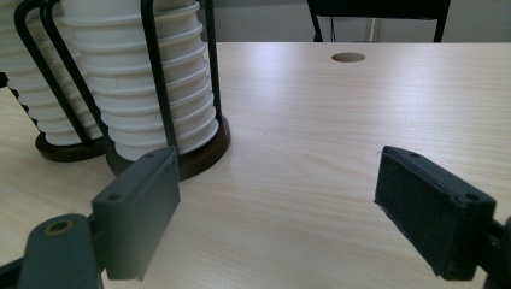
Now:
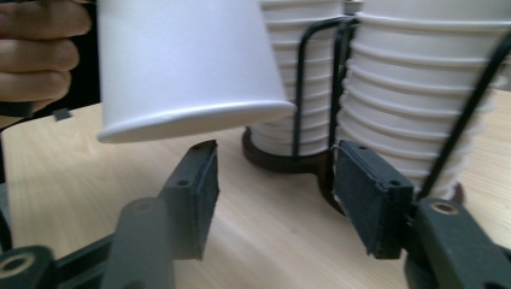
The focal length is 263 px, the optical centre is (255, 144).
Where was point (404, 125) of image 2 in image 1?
[121, 86]
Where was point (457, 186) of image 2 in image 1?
[223, 127]
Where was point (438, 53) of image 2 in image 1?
[104, 15]
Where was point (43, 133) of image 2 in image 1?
out of view
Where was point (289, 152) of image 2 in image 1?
[79, 138]
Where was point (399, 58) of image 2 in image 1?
[80, 24]
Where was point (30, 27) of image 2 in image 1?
out of view
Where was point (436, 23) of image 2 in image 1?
out of view
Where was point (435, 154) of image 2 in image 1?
[159, 105]
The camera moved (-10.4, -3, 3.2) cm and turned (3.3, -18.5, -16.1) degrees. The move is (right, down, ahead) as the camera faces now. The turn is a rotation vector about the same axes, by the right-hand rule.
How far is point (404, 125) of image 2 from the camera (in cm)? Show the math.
Same point in image 1: (121, 86)
Lens distortion: small
Corrected for the turn = (121, 86) rotated by (-3.3, 18.5, 16.1) degrees = (232, 86)
Disparity in x = 232 - 404 = -172 px
Pixels from centre = 232 - 255 = -23 px
Depth = (focal length * move right - pixels from centre * move ahead) / disparity = (263 * (-10.4) - (-23) * 3.2) / (-172) = (-2735.2 - (-73.6)) / (-172) = -2661.6 / (-172) = 15.5 cm
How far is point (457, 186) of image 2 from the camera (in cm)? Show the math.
Same point in image 1: (223, 127)
Lens distortion: small
Corrected for the turn = (223, 127) rotated by (-3.3, 18.5, 16.1) degrees = (312, 146)
Disparity in x = 312 - 457 = -145 px
Pixels from centre = 312 - 255 = 57 px
Depth = (focal length * move right - pixels from centre * move ahead) / disparity = (263 * (-10.4) - 57 * 3.2) / (-145) = (-2735.2 - 182.4) / (-145) = -2917.6 / (-145) = 20.1 cm
